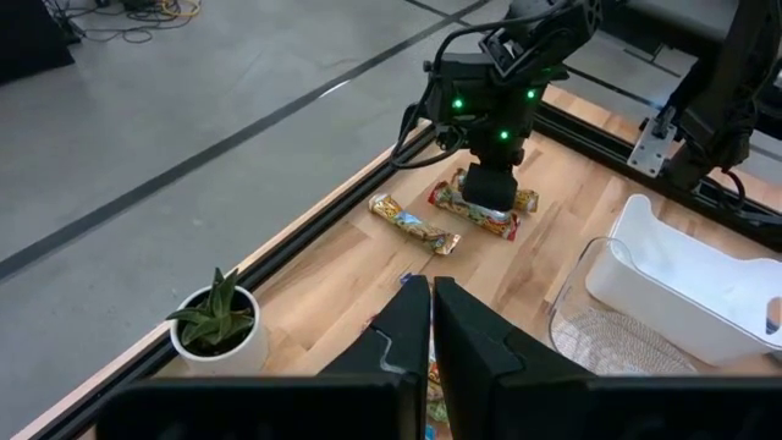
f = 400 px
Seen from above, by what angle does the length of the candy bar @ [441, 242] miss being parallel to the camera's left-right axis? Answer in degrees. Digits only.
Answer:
37
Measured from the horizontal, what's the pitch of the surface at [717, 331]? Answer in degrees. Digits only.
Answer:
89
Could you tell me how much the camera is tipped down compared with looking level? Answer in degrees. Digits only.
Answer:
50
